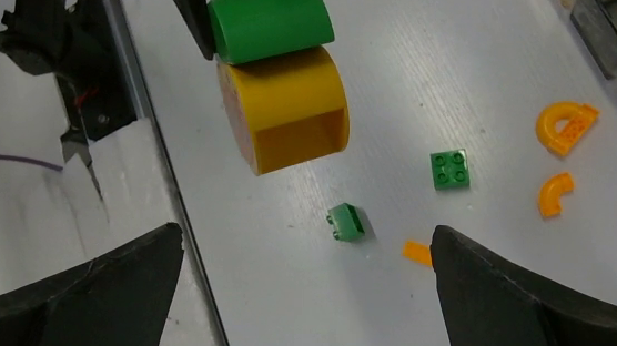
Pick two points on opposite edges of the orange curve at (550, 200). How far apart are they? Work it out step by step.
Physical span ≈ 4.4 cm
Opposite edges: (542, 216), (565, 172)
Span in pixels = √((565 − 542)² + (216 − 172)²) = 50 px
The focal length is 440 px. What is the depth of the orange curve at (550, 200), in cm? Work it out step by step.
Distance from the camera = focal length × physical span / span in pixels = 440 × 4.4 / 50 = 38.7 cm
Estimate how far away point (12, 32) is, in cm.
41.7
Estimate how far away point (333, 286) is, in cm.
42.9
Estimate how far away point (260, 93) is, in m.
0.13
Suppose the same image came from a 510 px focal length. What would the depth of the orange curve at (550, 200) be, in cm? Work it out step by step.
Distance from the camera = focal length × physical span / span in pixels = 510 × 4.4 / 50 = 44.9 cm
